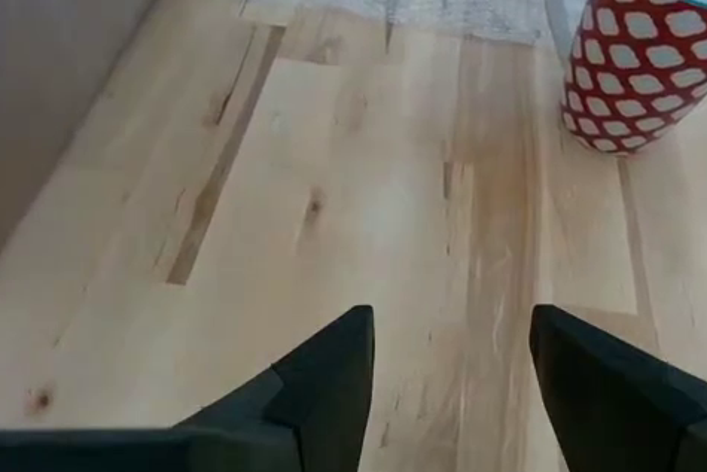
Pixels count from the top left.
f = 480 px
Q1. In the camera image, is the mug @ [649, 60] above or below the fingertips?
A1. Above

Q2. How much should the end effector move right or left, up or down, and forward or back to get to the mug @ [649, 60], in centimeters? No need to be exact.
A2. Right 10 cm / up 6 cm / forward 15 cm

